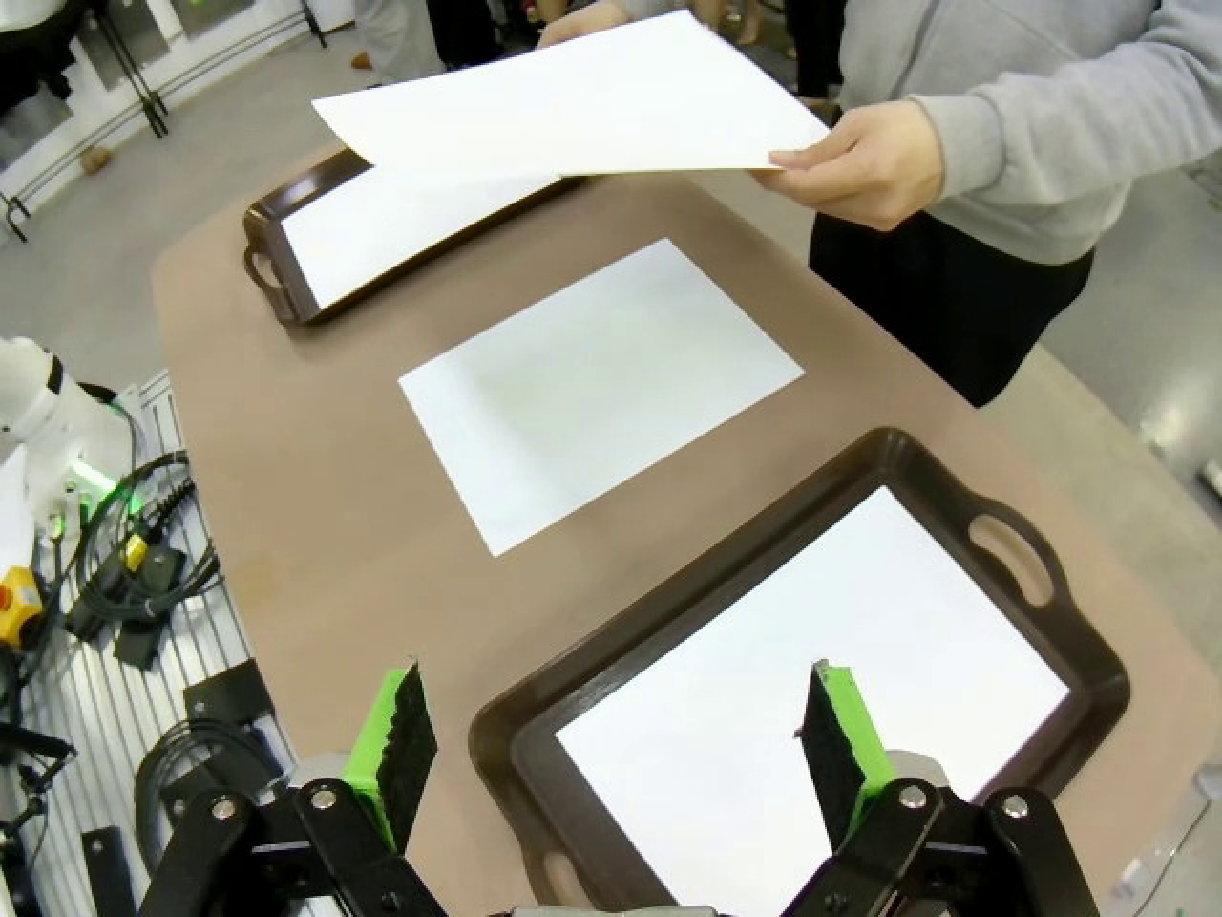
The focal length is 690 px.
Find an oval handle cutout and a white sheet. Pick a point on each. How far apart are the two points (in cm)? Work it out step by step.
Oval handle cutout: at (990, 533), depth ≈ 45.7 cm
White sheet: at (617, 371), depth ≈ 58.1 cm
Difference across the image ≈ 30.5 cm
Depth difference = 58.1 − 45.7 = 12.4 cm
Distance = √(difference across the image² + depth difference²) = √(30.5² + 12.4²) = 32.9 cm
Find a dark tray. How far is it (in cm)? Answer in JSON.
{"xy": [548, 803], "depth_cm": 41.2}
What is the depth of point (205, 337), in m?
0.681
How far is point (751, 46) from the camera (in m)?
2.493
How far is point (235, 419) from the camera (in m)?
0.613
